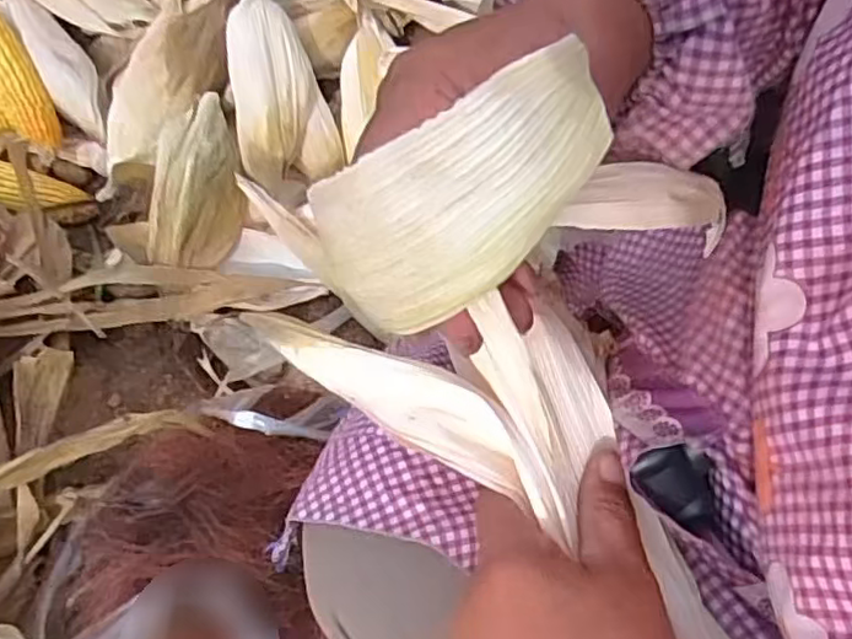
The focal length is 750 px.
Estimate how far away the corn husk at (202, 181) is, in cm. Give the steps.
Opposite edges: (207, 92), (192, 269)
Physical span ≈ 19.3 cm
Apparent span = √((207 − 192)² + (269 − 92)²) = 178 px
Depth = focal length × physical span ÷ apparent span = 750 × 19.3 ÷ 178 = 81.3 cm
